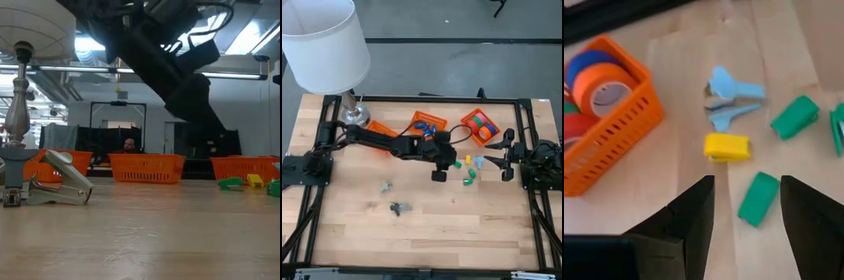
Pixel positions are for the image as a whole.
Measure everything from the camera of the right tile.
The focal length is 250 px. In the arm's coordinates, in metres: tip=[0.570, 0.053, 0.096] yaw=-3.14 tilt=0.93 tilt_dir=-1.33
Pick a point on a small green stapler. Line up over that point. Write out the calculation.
Small green stapler: at (758, 198)
Where the gripper would land: (775, 230)
Error right in the image: about -0.008 m
Error up in the image: about 0.019 m
Image right, in the arm's axes = (cos(yaw), sin(yaw)) = (cos(-3.14), sin(-3.14)) = (-1.000, -0.002)
Image up, in the arm's axes = (-sin(yaw), cos(yaw)) = (0.002, -1.000)
Move = error right * image right + error up * image up = -0.008 * (-1.000, -0.002) + 0.019 * (0.002, -1.000) = (0.008, -0.019) m
Target = tip + move = (0.570, 0.053) + (0.008, -0.019) = (0.578, 0.034) m
Distance to move = sqrt(0.008^2 + (-0.019)^2) = 0.021 m
Lined up before the move (within 0.02 m)? 0.021 >= 0.02, so no
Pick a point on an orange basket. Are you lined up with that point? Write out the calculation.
Orange basket: at (620, 136)
Where the gripper would land: (775, 230)
Error right in the image: about -0.133 m
Error up in the image: about 0.087 m
Image right, in the arm's axes = (cos(yaw), sin(yaw)) = (cos(-3.14), sin(-3.14)) = (-1.000, -0.002)
Image up, in the arm's axes = (-sin(yaw), cos(yaw)) = (0.002, -1.000)
Move = error right * image right + error up * image up = -0.133 * (-1.000, -0.002) + 0.087 * (0.002, -1.000) = (0.133, -0.087) m
Target = tip + move = (0.570, 0.053) + (0.133, -0.087) = (0.703, -0.034) m
Distance to move = sqrt(0.133^2 + (-0.087)^2) = 0.159 m
Lined up (within 0.02 m)? 0.159 >= 0.02, so no
